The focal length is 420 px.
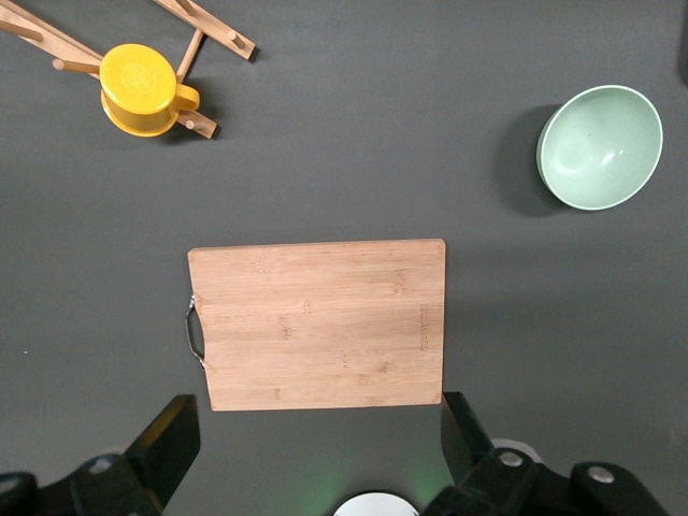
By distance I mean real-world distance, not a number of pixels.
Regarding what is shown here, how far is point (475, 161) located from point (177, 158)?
1.212ft

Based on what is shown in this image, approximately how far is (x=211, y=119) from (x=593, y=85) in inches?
18.13

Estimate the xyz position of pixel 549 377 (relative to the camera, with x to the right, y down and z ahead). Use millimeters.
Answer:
(291, 166, 595)

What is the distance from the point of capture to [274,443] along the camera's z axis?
24.54 inches

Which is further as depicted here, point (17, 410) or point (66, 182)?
point (17, 410)

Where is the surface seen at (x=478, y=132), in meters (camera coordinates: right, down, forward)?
(0.161, -0.158, 0.507)

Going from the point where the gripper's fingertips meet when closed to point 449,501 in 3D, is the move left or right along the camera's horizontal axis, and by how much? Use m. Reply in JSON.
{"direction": "right", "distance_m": 0.031}

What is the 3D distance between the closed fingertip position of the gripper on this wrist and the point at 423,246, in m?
0.390

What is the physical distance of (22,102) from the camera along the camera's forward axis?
49.6 centimetres

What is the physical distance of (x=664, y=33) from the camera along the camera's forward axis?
18.84 inches

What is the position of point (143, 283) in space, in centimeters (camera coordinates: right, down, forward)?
(-27.3, 2.8, 55.7)

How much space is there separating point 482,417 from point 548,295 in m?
0.205

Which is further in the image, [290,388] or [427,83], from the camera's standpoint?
[290,388]

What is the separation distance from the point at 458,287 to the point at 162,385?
44.1cm

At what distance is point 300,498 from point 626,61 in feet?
2.445

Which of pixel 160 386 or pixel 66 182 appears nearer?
pixel 66 182

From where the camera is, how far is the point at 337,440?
0.621 metres

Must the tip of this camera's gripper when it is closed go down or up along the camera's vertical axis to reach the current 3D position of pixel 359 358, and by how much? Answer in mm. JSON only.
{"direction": "down", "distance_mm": 70}

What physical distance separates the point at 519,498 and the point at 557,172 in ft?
1.632

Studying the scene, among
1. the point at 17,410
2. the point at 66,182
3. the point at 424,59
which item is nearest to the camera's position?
the point at 424,59

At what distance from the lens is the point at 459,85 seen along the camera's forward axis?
0.492 m

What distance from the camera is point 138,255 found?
547 mm

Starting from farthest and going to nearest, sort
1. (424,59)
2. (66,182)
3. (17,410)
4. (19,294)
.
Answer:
(17,410) → (19,294) → (66,182) → (424,59)

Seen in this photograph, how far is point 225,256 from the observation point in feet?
1.757

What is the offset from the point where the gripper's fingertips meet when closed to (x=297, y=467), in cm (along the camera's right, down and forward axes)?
(-6.6, 25.1, 47.0)

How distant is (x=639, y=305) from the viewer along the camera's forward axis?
22.29 inches

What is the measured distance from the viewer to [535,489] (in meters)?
0.098
